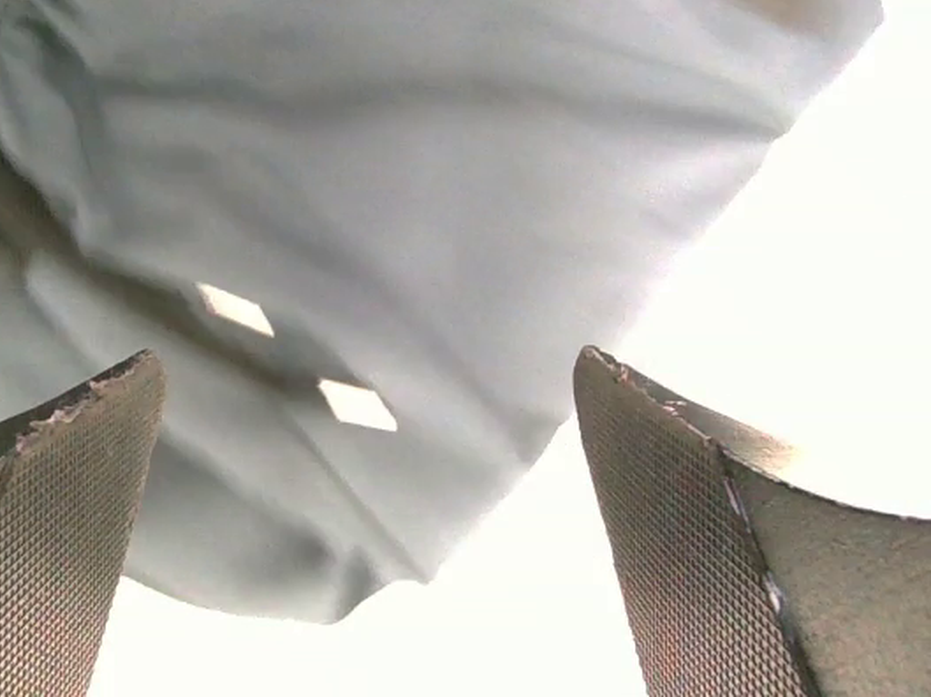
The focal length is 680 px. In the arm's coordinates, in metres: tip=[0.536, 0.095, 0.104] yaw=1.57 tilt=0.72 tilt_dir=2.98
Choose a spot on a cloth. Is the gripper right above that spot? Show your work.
Cloth: at (373, 97)
Where the gripper would land: (347, 295)
Gap right in the image ≈ 0.009 m
Gap up in the image ≈ 0.063 m
Image right, in the arm's axes = (cos(yaw), sin(yaw)) = (cos(1.57), sin(1.57)) = (0.001, 1.000)
Image up, in the arm's axes = (-sin(yaw), cos(yaw)) = (-1.000, 0.001)
Move = gap right * image right + gap up * image up = 0.009 * (0.001, 1.000) + 0.063 * (-1.000, 0.001) = (-0.063, 0.009) m
Goal = tip + move = (0.536, 0.095) + (-0.063, 0.009) = (0.473, 0.104) m
Distance to move = sqrt((-0.063)^2 + 0.009^2) = 0.064 m
Lined up (within 0.02 m)? 0.064 >= 0.02, so no
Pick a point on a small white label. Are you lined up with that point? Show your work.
Small white label: at (354, 405)
Where the gripper would land: (347, 295)
Gap right in the image ≈ 0.002 m
Gap up in the image ≈ -0.037 m
Image right, in the arm's axes = (cos(yaw), sin(yaw)) = (cos(1.57), sin(1.57)) = (0.001, 1.000)
Image up, in the arm's axes = (-sin(yaw), cos(yaw)) = (-1.000, 0.001)
Move = gap right * image right + gap up * image up = 0.002 * (0.001, 1.000) + (-0.037) * (-1.000, 0.001) = (0.037, 0.002) m
Goal = tip + move = (0.536, 0.095) + (0.037, 0.002) = (0.573, 0.097) m
Distance to move = sqrt(0.037^2 + 0.002^2) = 0.037 m
Lined up (within 0.02 m)? 0.037 >= 0.02, so no
